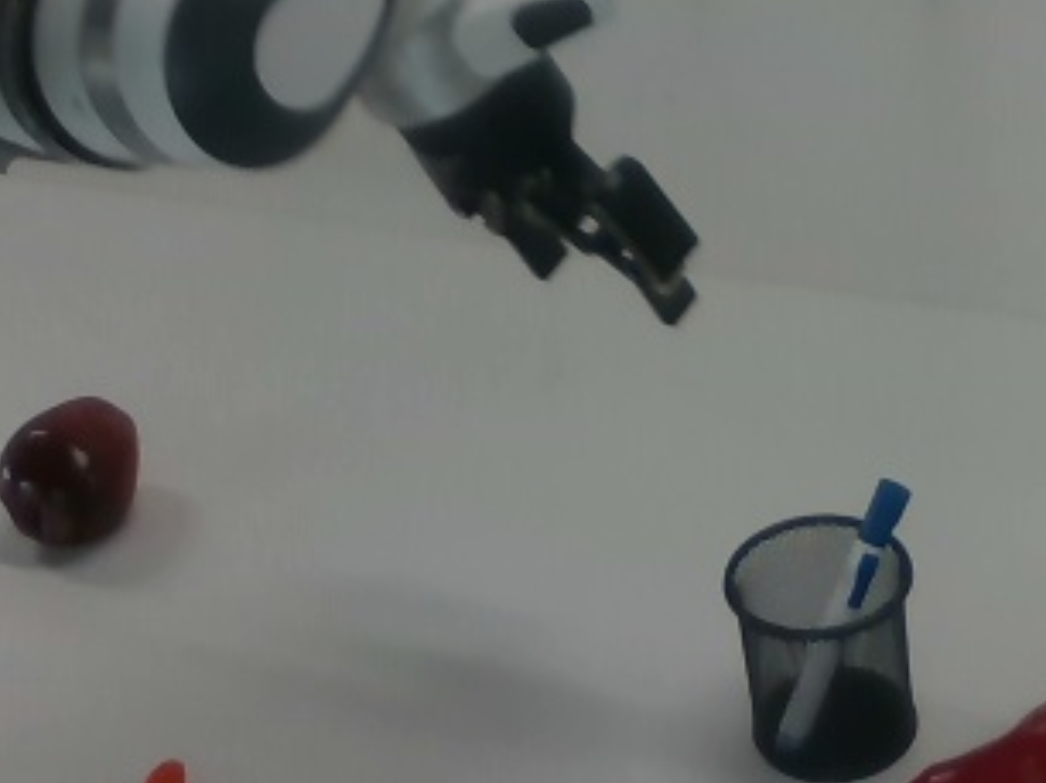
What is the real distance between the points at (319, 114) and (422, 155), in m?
0.134
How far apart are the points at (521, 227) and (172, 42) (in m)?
0.305
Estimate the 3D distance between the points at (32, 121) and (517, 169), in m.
0.209
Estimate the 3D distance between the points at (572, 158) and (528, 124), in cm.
3.2
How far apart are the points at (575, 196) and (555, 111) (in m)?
0.040
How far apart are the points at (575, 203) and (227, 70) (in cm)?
22.0
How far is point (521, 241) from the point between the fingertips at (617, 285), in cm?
5.3
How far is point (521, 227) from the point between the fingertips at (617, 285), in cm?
5.5
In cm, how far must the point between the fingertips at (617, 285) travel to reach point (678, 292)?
6.0
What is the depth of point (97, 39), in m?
0.760
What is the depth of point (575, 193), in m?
0.923
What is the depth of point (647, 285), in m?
0.960
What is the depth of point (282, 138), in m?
0.774
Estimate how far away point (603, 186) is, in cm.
90.6
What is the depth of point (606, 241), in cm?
94.4
